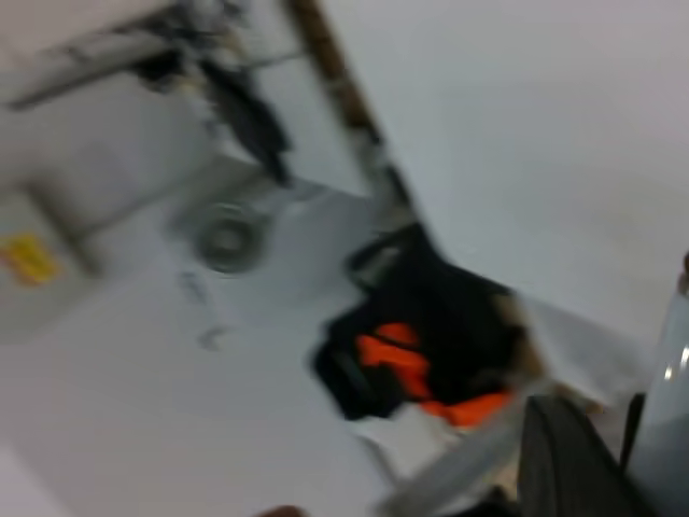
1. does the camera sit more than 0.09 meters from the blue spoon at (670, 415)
yes
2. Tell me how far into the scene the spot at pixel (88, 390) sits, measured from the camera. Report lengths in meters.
~3.55 meters
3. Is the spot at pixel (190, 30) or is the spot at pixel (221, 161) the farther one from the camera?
the spot at pixel (221, 161)
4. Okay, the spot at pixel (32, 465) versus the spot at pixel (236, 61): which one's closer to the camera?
the spot at pixel (236, 61)
